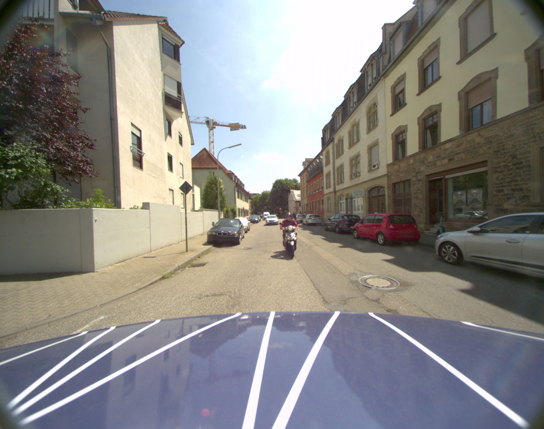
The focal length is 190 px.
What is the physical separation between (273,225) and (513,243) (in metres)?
23.1

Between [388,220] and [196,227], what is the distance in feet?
37.5

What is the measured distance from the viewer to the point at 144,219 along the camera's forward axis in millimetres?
7363

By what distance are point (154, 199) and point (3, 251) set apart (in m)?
7.28

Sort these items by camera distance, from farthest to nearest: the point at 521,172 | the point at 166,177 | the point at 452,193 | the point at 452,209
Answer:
the point at 166,177, the point at 452,193, the point at 452,209, the point at 521,172

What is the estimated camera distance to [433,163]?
10.3 meters

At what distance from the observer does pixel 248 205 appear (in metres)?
49.3

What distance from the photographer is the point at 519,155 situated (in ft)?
22.2

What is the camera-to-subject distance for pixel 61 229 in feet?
16.1

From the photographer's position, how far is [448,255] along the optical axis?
527 centimetres

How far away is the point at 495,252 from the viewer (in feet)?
13.8

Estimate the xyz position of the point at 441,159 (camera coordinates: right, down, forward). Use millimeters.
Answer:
(8628, -2938, 9765)

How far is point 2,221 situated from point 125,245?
2.55m

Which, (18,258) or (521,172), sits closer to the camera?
(18,258)

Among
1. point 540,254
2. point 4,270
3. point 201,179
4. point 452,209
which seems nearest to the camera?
point 540,254

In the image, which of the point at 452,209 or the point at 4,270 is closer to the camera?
the point at 4,270

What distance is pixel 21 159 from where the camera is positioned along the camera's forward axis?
457 centimetres

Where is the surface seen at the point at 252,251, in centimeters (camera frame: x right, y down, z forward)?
(-98, 162, 889)

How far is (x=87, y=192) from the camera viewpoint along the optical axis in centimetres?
825

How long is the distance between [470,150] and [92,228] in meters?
14.2

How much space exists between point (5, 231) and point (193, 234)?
7.89 metres

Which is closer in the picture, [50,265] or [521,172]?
[50,265]

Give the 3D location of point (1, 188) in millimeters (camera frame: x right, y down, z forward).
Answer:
(-6133, -645, 4323)
